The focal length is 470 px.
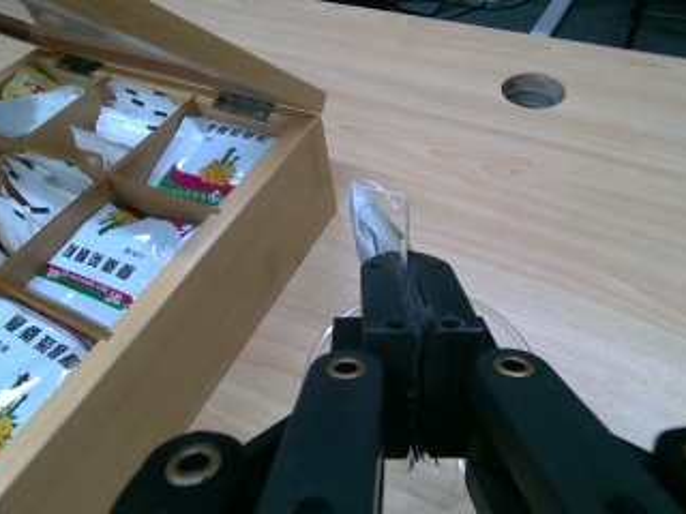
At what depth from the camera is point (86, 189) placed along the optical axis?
0.23 m

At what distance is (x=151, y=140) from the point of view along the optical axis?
258 millimetres

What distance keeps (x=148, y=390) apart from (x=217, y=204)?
8.9 cm

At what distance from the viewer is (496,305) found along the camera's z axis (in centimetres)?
25.2

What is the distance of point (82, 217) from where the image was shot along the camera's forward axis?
23.2 centimetres

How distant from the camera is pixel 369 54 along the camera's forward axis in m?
0.42

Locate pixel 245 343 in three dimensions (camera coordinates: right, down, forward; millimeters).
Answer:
(-52, 47, 254)

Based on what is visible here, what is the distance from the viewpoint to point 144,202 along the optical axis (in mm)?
236

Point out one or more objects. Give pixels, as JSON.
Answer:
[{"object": "clear sachet", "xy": [378, 225]}]

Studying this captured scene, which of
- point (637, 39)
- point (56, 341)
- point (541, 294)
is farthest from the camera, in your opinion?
point (637, 39)

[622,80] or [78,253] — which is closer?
[78,253]

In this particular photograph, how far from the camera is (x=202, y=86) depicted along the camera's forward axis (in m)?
0.28

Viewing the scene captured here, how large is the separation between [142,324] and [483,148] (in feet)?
0.83

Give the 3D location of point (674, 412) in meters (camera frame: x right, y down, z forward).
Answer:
(0.154, 0.072, 0.208)

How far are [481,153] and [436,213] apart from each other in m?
0.07

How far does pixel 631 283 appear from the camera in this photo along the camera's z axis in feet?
0.82

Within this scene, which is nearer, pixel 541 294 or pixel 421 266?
pixel 421 266

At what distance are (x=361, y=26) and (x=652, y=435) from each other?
415 mm
